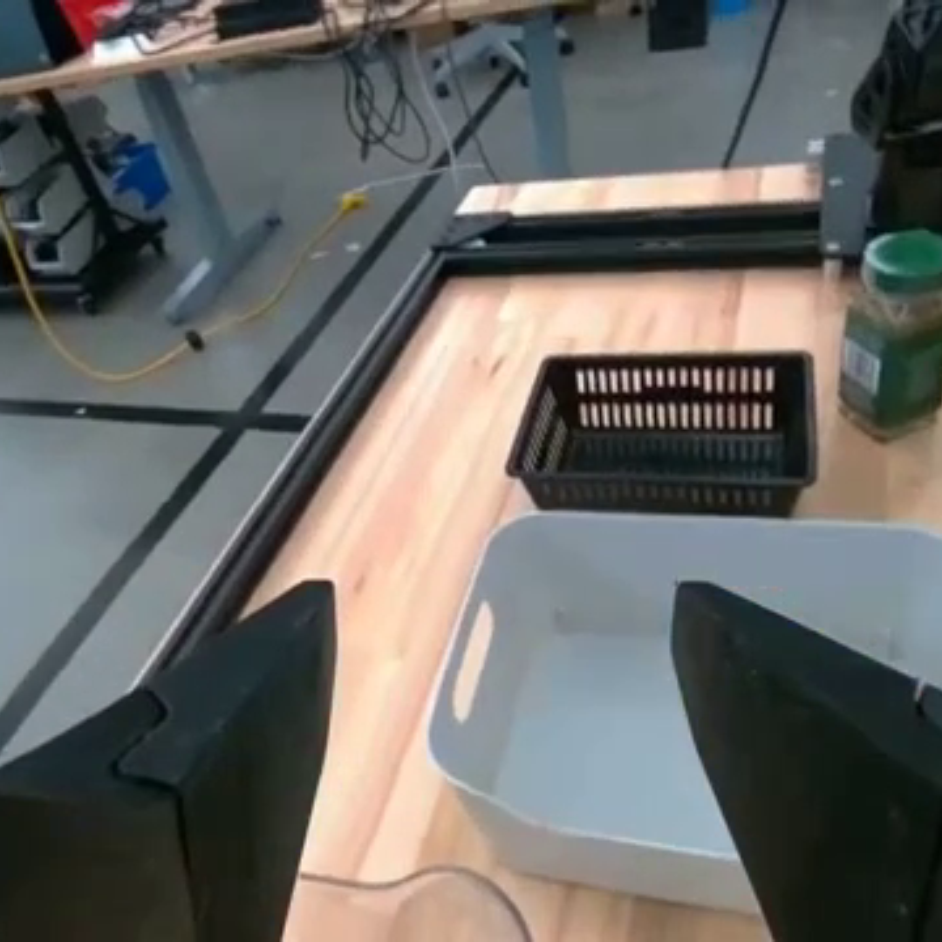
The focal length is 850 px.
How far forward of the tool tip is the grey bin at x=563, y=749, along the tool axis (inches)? ~8.8 in
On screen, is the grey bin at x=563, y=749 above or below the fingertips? Below
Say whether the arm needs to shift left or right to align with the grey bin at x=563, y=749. Right
